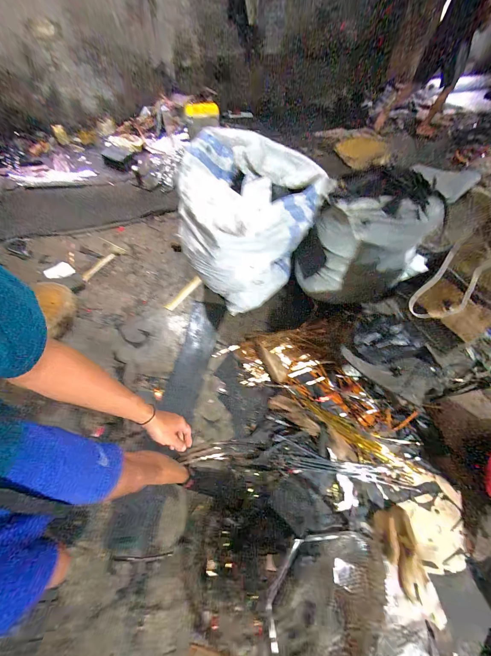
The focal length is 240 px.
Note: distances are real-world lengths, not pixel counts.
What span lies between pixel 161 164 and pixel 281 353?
2144 millimetres

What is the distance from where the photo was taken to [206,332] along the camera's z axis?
4.233ft

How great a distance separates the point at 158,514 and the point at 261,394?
0.59m

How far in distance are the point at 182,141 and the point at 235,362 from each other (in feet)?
7.14

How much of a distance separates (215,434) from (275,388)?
1.076ft

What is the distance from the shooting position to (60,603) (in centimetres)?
75.6

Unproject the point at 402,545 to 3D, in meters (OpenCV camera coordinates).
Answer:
(0.534, 0.738, 0.819)

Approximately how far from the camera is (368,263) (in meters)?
1.12

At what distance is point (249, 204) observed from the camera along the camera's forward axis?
1024 millimetres

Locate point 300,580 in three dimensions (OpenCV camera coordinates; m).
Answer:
(0.179, 0.816, 0.779)

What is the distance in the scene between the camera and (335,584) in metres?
0.76

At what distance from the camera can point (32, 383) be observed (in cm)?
35.1

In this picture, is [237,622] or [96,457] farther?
[237,622]

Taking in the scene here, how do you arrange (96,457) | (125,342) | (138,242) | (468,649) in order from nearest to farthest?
(96,457) → (468,649) → (125,342) → (138,242)

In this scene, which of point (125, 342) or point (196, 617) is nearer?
point (196, 617)

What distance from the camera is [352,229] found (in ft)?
3.52

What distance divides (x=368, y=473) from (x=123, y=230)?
2.06 metres

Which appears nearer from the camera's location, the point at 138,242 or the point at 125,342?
the point at 125,342

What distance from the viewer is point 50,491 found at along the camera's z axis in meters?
0.46

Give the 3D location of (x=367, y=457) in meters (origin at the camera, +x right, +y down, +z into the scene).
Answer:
(0.485, 0.514, 0.955)

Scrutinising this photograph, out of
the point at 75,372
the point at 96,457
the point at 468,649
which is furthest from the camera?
the point at 468,649

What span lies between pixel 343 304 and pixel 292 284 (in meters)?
0.28

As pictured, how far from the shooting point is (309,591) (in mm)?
758
